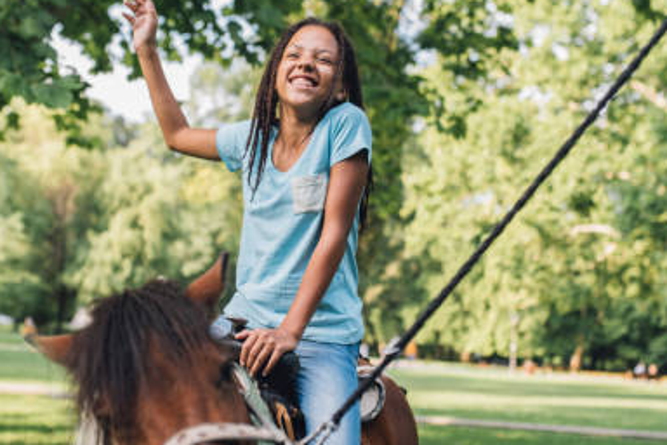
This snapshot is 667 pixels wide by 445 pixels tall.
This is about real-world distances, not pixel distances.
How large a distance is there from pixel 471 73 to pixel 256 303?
32.3 ft

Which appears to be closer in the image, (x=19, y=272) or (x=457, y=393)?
(x=457, y=393)

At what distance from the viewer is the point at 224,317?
2.60 metres

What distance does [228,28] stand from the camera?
336 inches

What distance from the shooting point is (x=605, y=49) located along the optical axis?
106 ft

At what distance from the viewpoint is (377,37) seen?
13529 millimetres

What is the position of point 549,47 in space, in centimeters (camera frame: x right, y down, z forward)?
(863, -697, 3303)

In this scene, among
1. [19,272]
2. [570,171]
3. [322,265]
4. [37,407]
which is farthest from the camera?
[19,272]

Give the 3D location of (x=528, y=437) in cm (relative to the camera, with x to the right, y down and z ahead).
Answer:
(390, 429, 1625)

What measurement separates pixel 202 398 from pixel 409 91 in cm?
837

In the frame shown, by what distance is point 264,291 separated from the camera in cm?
276

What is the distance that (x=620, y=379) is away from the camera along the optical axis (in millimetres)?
52682

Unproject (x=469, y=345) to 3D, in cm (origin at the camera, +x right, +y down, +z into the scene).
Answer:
(844, 760, 5041)

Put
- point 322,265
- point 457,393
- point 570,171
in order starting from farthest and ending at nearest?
point 570,171 > point 457,393 > point 322,265

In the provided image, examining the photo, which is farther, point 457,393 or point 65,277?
point 65,277

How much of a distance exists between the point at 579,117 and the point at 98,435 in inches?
1254

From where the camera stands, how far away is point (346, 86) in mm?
3116

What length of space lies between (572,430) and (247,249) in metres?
16.4

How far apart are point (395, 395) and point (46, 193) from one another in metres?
43.1

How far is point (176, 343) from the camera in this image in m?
2.06

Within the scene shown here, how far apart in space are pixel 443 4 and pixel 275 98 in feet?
33.0

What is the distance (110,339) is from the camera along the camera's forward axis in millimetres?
2053

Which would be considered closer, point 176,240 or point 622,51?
point 622,51
